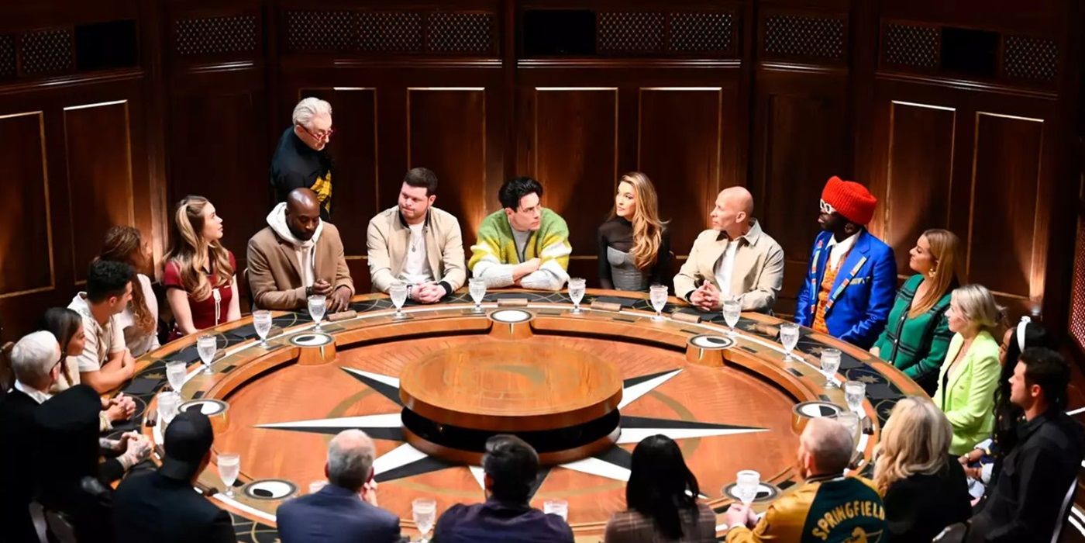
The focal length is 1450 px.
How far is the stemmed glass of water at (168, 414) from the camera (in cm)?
514.8
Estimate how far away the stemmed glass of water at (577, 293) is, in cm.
651.6
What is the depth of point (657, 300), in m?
6.410
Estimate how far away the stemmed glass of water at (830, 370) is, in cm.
565.2
